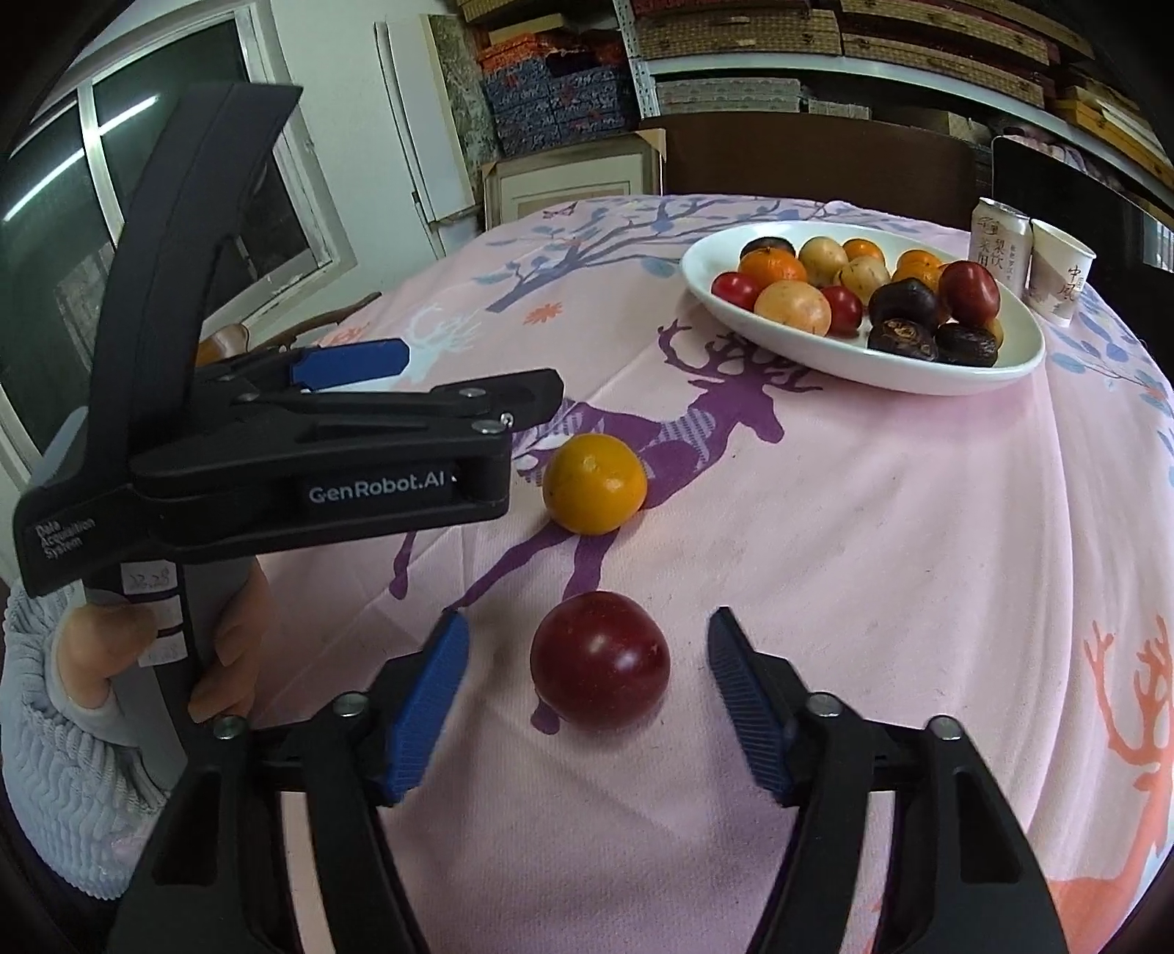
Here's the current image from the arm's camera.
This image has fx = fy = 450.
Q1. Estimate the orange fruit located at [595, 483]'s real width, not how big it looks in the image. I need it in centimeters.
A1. About 3.7 cm

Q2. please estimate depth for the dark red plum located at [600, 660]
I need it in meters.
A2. About 0.105 m

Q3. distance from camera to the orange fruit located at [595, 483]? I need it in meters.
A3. About 0.151 m

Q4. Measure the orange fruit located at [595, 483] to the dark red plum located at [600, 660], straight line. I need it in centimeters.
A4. About 6.4 cm

